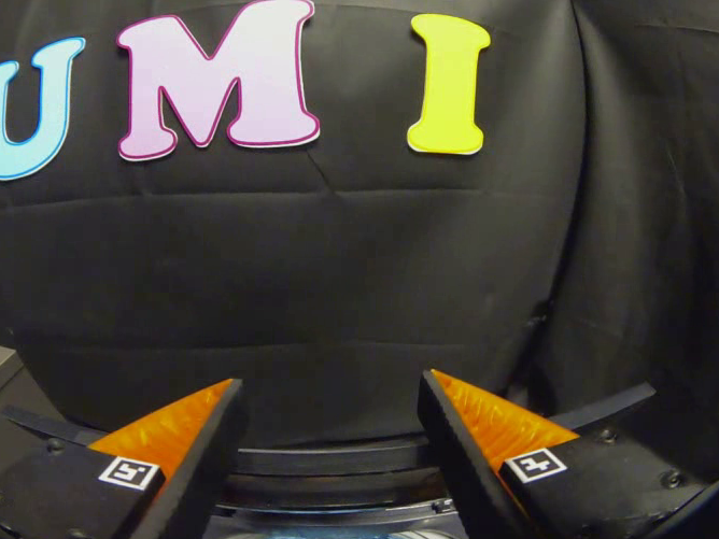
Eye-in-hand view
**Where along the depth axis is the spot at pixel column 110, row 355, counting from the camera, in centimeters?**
59.7 cm

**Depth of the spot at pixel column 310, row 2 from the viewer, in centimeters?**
42.5 cm

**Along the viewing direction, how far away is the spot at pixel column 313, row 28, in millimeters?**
449 mm

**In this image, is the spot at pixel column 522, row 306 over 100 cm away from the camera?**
no

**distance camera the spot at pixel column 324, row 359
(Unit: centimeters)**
68.4 cm

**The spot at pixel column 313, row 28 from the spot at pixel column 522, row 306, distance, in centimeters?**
75.1 cm

